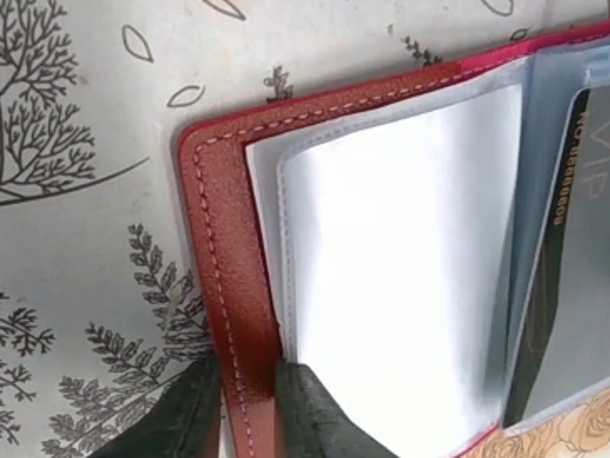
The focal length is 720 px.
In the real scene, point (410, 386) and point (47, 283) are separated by 3.4 inches, point to point.
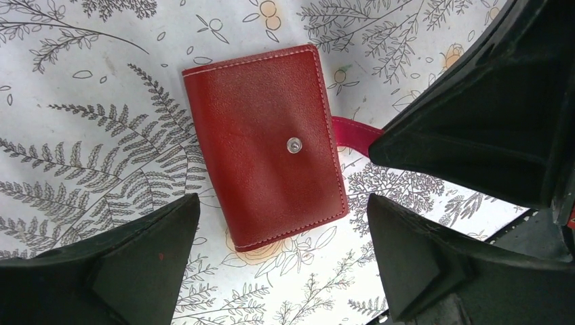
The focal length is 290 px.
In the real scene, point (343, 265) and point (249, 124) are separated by 4.8 inches, point to point.
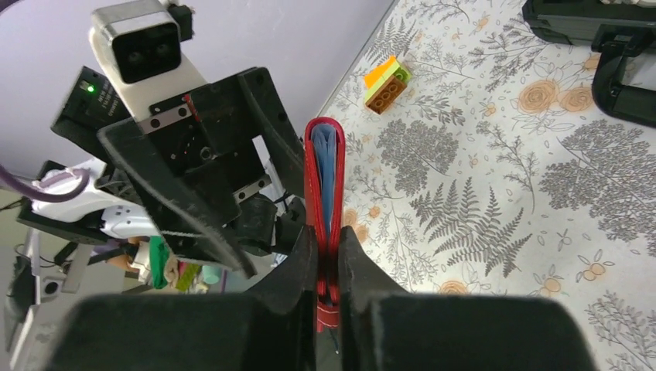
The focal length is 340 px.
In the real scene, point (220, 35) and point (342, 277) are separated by 27.1 inches, point to point.
